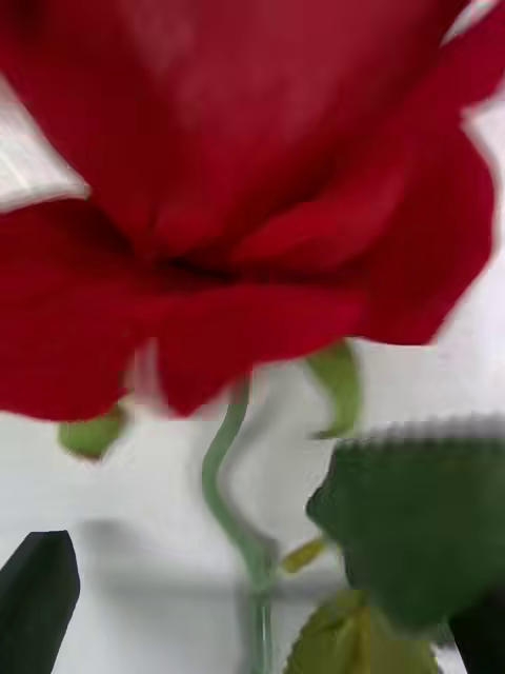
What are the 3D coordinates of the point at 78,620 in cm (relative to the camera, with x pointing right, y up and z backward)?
(-4.9, -8.1, -11.8)

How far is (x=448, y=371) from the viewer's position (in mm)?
98

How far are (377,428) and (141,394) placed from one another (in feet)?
0.19

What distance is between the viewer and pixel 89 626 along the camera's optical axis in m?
0.12

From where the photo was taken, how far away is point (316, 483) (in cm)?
10.5

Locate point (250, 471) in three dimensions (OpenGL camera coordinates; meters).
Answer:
(0.001, -0.034, -0.106)

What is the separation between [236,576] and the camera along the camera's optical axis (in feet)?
0.37

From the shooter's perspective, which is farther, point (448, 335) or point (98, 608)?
point (98, 608)

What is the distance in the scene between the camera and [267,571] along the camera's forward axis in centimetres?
11.0

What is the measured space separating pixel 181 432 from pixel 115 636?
0.220ft

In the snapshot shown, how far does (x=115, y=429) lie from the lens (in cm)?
10.5

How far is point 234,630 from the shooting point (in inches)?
4.52

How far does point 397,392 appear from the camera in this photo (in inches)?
3.92

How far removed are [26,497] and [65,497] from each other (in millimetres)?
11

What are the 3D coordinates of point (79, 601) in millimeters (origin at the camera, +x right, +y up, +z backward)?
(-48, -75, -116)

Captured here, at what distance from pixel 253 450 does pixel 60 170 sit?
0.08 meters

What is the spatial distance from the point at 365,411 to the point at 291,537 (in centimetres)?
3.9

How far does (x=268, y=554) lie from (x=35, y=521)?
0.211 feet

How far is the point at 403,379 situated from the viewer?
0.10 meters
